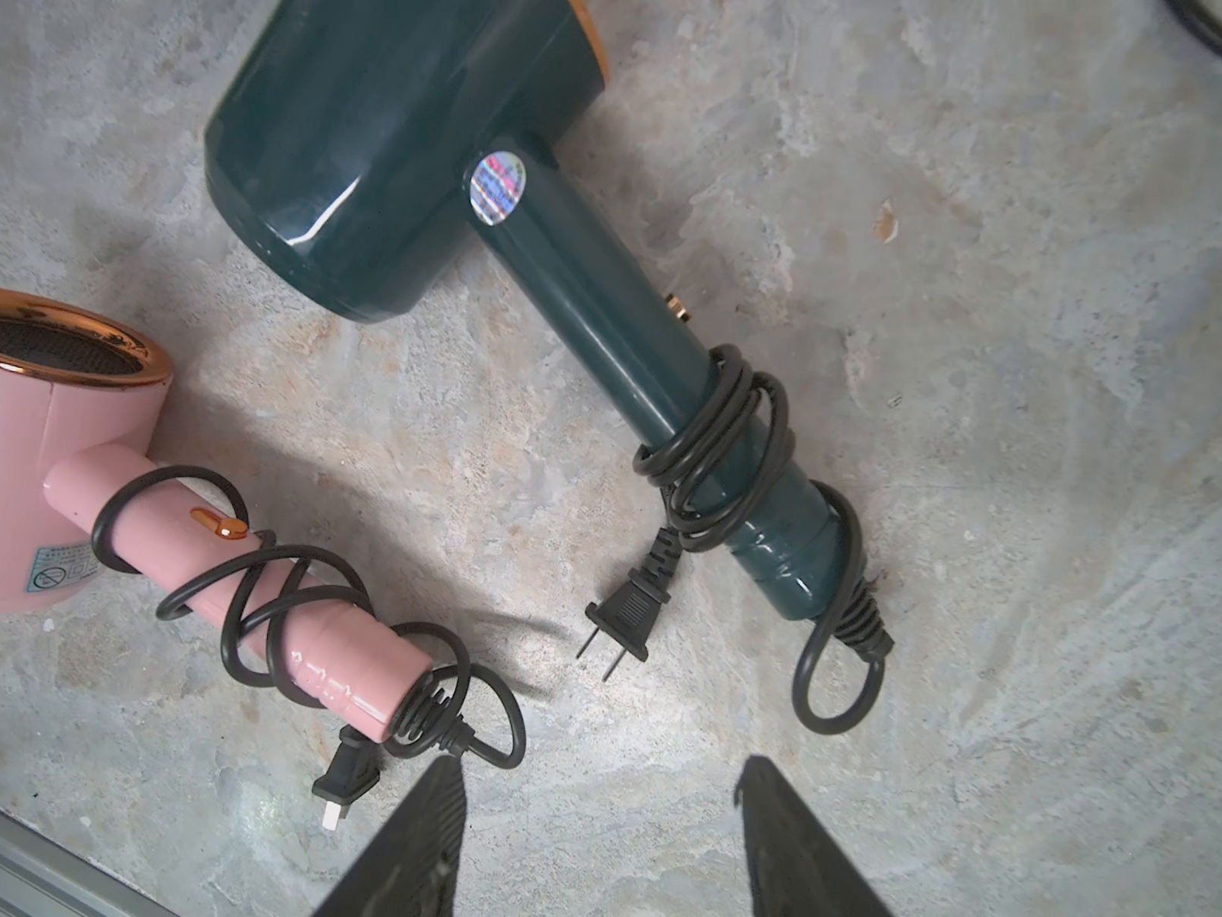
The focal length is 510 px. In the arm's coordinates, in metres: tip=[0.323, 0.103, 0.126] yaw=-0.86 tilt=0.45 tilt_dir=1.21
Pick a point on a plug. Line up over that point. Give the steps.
Plug: at (623, 616)
Spot straight below the gripper: (660, 612)
Offset right in the image ≈ -0.013 m
Offset up in the image ≈ -0.002 m
Image right, in the arm's axes = (cos(yaw), sin(yaw)) = (cos(-0.86), sin(-0.86)) = (0.652, -0.758)
Image up, in the arm's axes = (-sin(yaw), cos(yaw)) = (0.758, 0.652)
Move = offset right × image right + offset up × image up = -0.013 × (0.652, -0.758) + (-0.002) × (0.758, 0.652) = (-0.010, 0.009) m
Target = tip + move = (0.323, 0.103) + (-0.010, 0.009) = (0.313, 0.112) m
Distance to move = √((-0.010)² + 0.009²) = 0.013 m
Lined up to begin with (within 0.02 m)? 0.013 < 0.02, so yes
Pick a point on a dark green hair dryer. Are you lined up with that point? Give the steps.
Dark green hair dryer: at (394, 112)
Spot straight below the gripper: (660, 612)
Offset right in the image ≈ -0.068 m
Offset up in the image ≈ 0.140 m
Image right, in the arm's axes = (cos(yaw), sin(yaw)) = (cos(-0.86), sin(-0.86)) = (0.652, -0.758)
Image up, in the arm's axes = (-sin(yaw), cos(yaw)) = (0.758, 0.652)
Move = offset right × image right + offset up × image up = -0.068 × (0.652, -0.758) + 0.140 × (0.758, 0.652) = (0.062, 0.143) m
Target = tip + move = (0.323, 0.103) + (0.062, 0.143) = (0.385, 0.246) m
Distance to move = √(0.062² + 0.143²) = 0.156 m
Lined up (within 0.02 m)? 0.156 ≥ 0.02, so no
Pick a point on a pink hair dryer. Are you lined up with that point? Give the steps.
Pink hair dryer: at (27, 390)
Spot straight below the gripper: (660, 612)
Offset right in the image ≈ -0.226 m
Offset up in the image ≈ 0.075 m
Image right, in the arm's axes = (cos(yaw), sin(yaw)) = (cos(-0.86), sin(-0.86)) = (0.652, -0.758)
Image up, in the arm's axes = (-sin(yaw), cos(yaw)) = (0.758, 0.652)
Move = offset right × image right + offset up × image up = -0.226 × (0.652, -0.758) + 0.075 × (0.758, 0.652) = (-0.091, 0.220) m
Target = tip + move = (0.323, 0.103) + (-0.091, 0.220) = (0.232, 0.323) m
Distance to move = √((-0.091)² + 0.220²) = 0.238 m
Lined up (within 0.02 m)? 0.238 ≥ 0.02, so no
